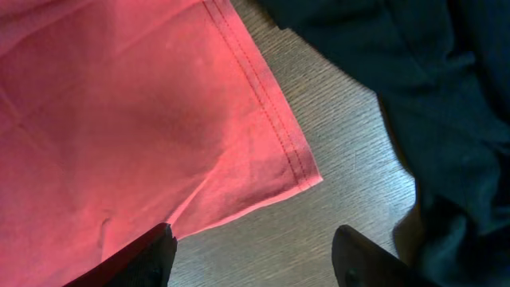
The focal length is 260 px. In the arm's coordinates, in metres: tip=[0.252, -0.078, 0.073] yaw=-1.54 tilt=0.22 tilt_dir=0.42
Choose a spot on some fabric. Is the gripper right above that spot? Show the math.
Fabric: at (151, 135)
Going straight down, the gripper lands at: (263, 167)
Gap right in the image ≈ -0.076 m
Gap up in the image ≈ 0.019 m
Image right, in the arm's axes = (cos(yaw), sin(yaw)) = (cos(-1.54), sin(-1.54)) = (0.031, -1.000)
Image up, in the arm's axes = (-sin(yaw), cos(yaw)) = (1.000, 0.031)
Move = gap right * image right + gap up * image up = -0.076 * (0.031, -1.000) + 0.019 * (1.000, 0.031) = (0.017, 0.077) m
Target = tip + move = (0.252, -0.078) + (0.017, 0.077) = (0.269, -0.001) m
Distance to move = sqrt(0.017^2 + 0.077^2) = 0.079 m
Lined up (within 0.02 m)? 0.079 >= 0.02, so no
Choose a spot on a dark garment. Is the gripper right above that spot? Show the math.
Dark garment: at (422, 49)
Going straight down, the gripper lands at: (263, 167)
Gap right in the image ≈ 0.086 m
Gap up in the image ≈ 0.074 m
Image right, in the arm's axes = (cos(yaw), sin(yaw)) = (cos(-1.54), sin(-1.54)) = (0.031, -1.000)
Image up, in the arm's axes = (-sin(yaw), cos(yaw)) = (1.000, 0.031)
Move = gap right * image right + gap up * image up = 0.086 * (0.031, -1.000) + 0.074 * (1.000, 0.031) = (0.077, -0.084) m
Target = tip + move = (0.252, -0.078) + (0.077, -0.084) = (0.329, -0.162) m
Distance to move = sqrt(0.077^2 + (-0.084)^2) = 0.114 m
Lined up (within 0.02 m)? 0.114 >= 0.02, so no
